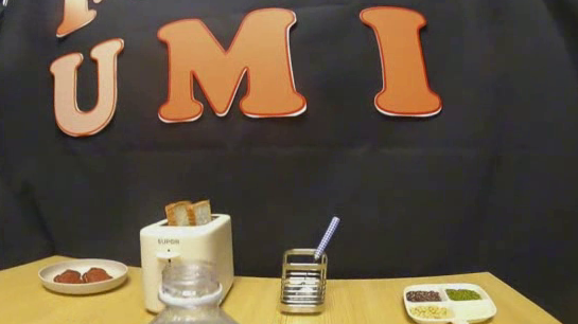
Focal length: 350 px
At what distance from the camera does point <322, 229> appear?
Approximately 26.6 inches.
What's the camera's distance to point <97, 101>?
It's about 29.9 inches away.
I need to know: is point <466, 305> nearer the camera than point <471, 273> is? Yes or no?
yes
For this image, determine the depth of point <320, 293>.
About 18.5 inches.
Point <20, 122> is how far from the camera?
32.0 inches or so.
